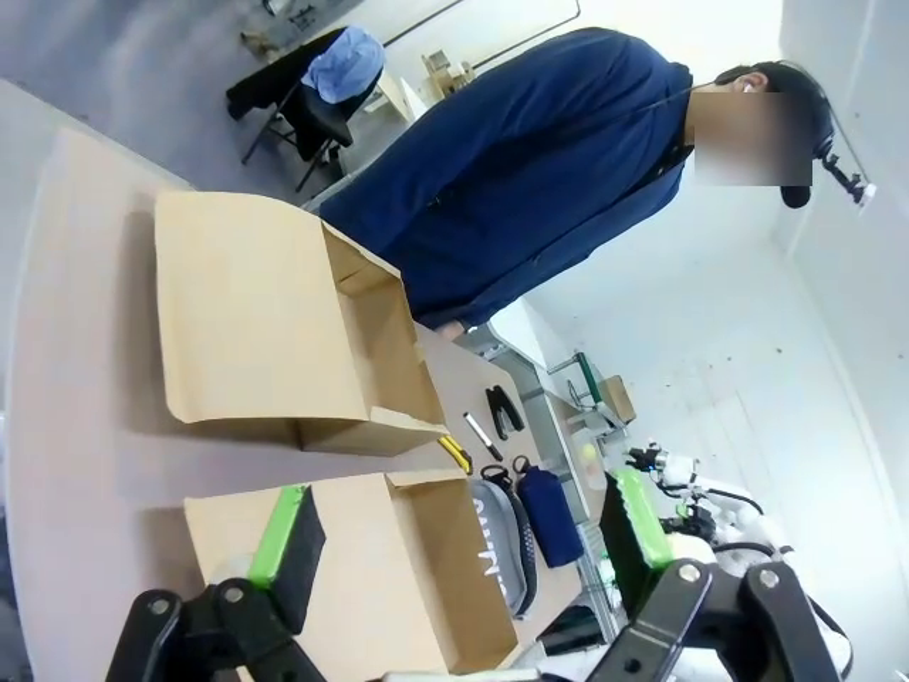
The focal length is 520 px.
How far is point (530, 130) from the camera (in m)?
0.73
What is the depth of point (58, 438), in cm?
26.9
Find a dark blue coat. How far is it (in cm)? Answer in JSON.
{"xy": [503, 188], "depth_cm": 78.8}
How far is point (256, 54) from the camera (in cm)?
238.3
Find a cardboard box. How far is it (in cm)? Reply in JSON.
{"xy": [289, 326], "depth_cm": 44.3}
